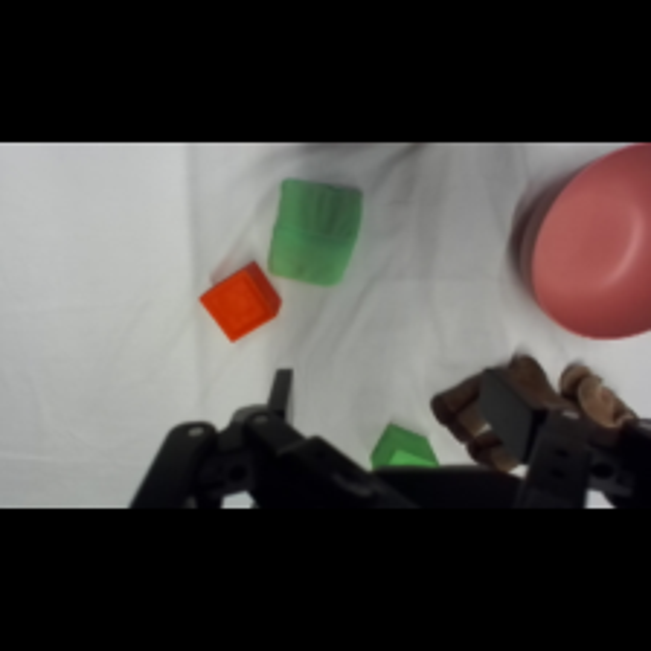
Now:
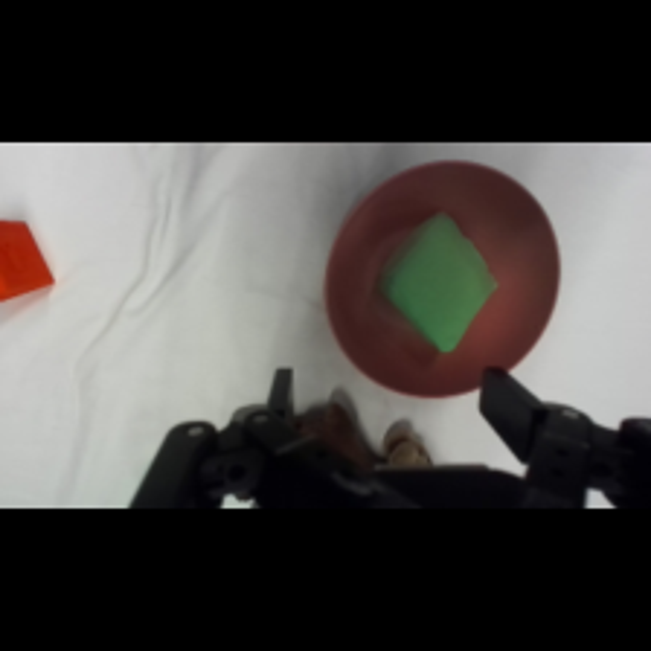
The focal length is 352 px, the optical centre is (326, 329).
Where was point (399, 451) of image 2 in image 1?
[585, 386]
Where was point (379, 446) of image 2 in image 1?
[556, 386]
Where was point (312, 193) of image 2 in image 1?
[485, 186]
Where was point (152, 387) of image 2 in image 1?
[367, 371]
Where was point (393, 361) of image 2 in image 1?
[578, 314]
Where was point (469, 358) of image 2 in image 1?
[644, 299]
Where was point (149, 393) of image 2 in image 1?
[365, 376]
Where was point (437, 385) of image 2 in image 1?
[623, 326]
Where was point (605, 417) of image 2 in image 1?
out of view
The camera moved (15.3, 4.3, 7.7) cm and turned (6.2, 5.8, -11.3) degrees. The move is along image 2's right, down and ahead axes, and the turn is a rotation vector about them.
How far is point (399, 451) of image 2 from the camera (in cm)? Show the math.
In image 1: (585, 386)
Lens distortion: small
Without the rotation = (585, 386) rotated by (-6.2, -5.8, 11.3) degrees = (522, 466)
Parallax in x = 522 − 399 = 123 px
Pixels from centre = 522 − 326 = 196 px
Depth = (focal length × move right − pixels from centre × move ahead) ÷ parallax = (352 × 15.3 − 196 × 7.7) ÷ 123 = (5385.6 − 1509.2) ÷ 123 = 3876.4 ÷ 123 = 31.5 cm
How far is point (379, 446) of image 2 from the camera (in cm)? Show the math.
In image 1: (556, 386)
Lens distortion: small
Without the rotation = (556, 386) rotated by (-6.2, -5.8, 11.3) degrees = (496, 461)
Parallax in x = 496 − 379 = 117 px
Pixels from centre = 496 − 326 = 170 px
Depth = (focal length × move right − pixels from centre × move ahead) ÷ parallax = (352 × 15.3 − 170 × 7.7) ÷ 117 = (5385.6 − 1309) ÷ 117 = 4076.6 ÷ 117 = 34.8 cm
